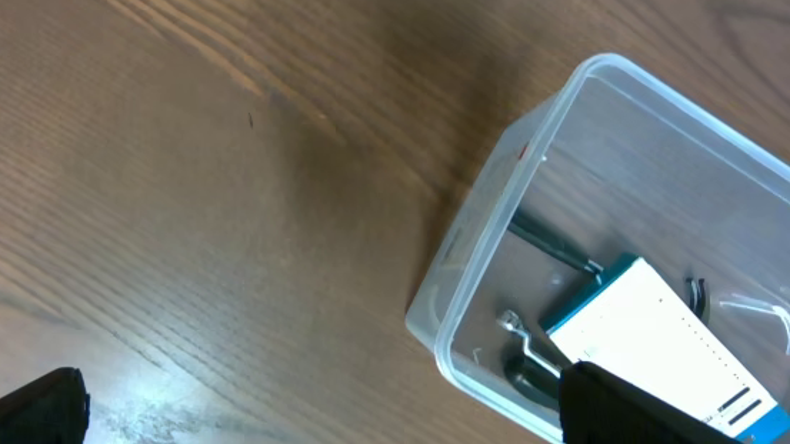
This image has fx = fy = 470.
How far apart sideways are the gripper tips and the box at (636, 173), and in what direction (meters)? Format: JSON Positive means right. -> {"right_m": 0.221}
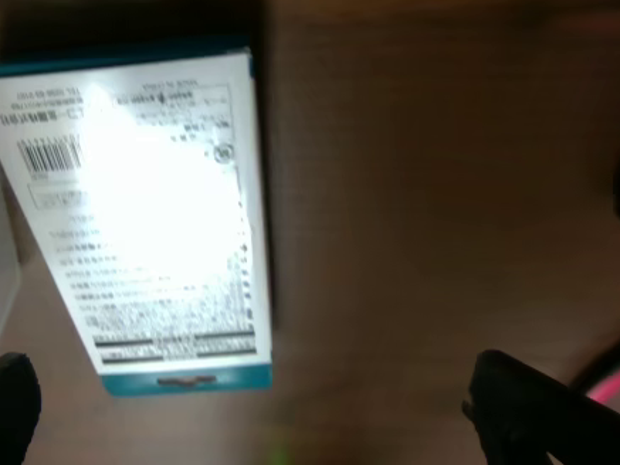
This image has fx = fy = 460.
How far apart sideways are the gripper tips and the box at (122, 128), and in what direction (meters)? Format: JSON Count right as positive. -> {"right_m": -0.035}
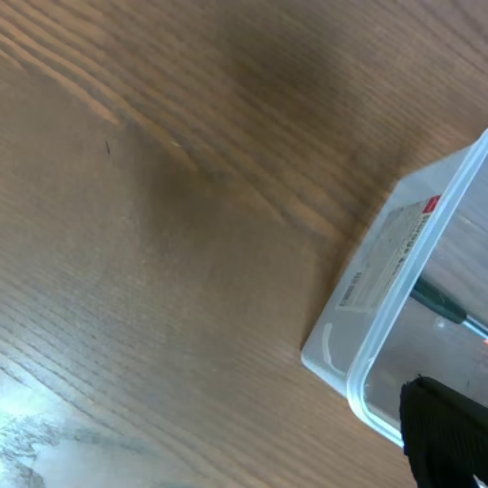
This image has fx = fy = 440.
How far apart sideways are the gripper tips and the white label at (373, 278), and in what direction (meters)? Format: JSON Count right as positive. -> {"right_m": 0.109}
